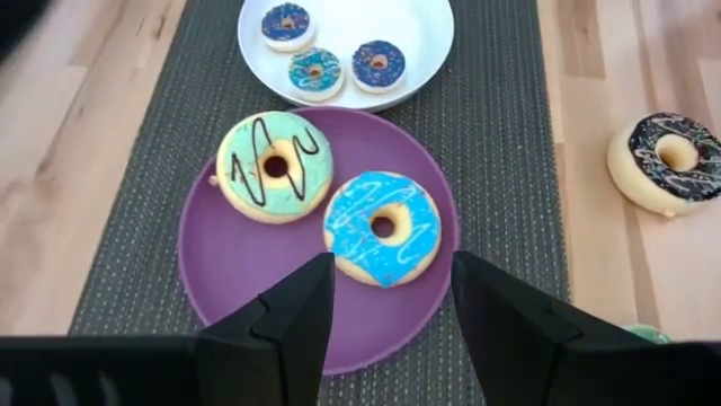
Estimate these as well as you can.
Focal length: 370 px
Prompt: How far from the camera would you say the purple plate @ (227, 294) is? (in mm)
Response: I'd say 252 mm.

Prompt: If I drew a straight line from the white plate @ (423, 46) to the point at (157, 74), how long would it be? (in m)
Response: I'd say 0.249 m.

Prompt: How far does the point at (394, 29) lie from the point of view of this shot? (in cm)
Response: Depth: 35.3 cm.

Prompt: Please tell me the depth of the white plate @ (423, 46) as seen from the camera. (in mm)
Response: I'd estimate 341 mm.

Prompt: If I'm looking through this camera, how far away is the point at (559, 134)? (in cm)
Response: Somewhere near 31.5 cm.

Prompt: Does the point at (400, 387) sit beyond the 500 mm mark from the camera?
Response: no

